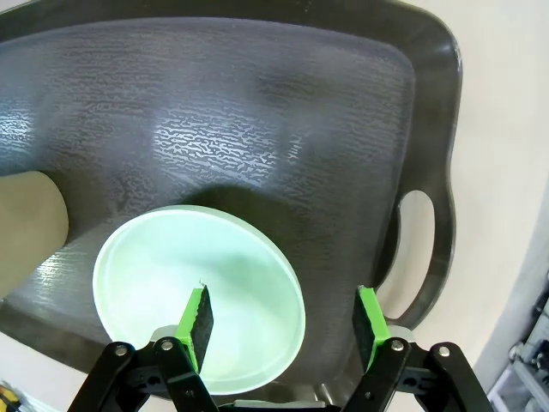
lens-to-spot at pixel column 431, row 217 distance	17.2 cm
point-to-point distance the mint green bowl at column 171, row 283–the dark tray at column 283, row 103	11.8 cm
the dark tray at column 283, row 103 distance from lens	16.8 cm
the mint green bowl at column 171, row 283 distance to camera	16.2 cm
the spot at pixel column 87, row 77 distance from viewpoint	16.3 cm
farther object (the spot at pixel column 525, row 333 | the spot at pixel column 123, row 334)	the spot at pixel column 525, row 333
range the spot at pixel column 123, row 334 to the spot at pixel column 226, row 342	6.1 cm
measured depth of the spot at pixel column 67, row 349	21.2 cm
